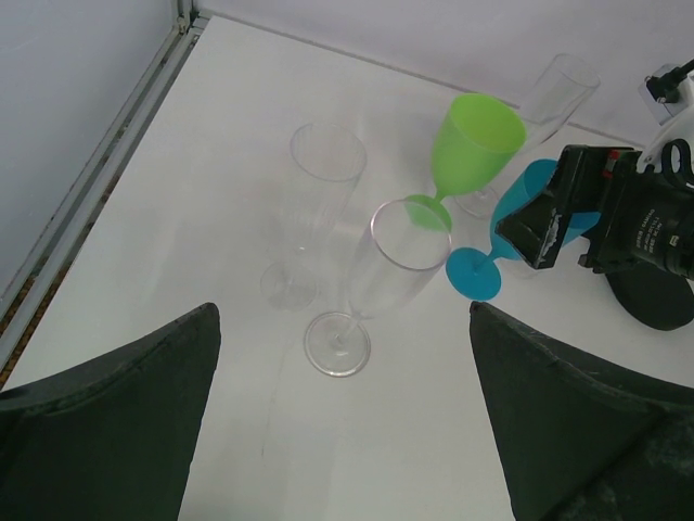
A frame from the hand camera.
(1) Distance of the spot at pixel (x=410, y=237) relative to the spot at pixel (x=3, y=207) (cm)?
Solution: Just about 39.1 centimetres.
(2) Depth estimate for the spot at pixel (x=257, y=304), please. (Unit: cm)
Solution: Estimated at 44.0 centimetres.
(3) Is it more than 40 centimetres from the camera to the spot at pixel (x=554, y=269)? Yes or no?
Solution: Yes
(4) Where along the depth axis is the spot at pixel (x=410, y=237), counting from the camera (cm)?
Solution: I'd say 29.1 centimetres.
